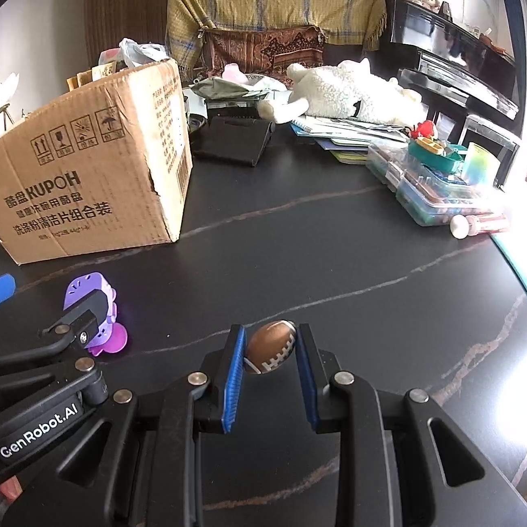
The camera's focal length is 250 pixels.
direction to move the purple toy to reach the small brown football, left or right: right
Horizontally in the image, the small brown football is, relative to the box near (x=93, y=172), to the right.
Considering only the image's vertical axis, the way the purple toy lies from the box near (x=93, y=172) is down.
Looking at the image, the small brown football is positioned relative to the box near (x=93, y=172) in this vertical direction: down.
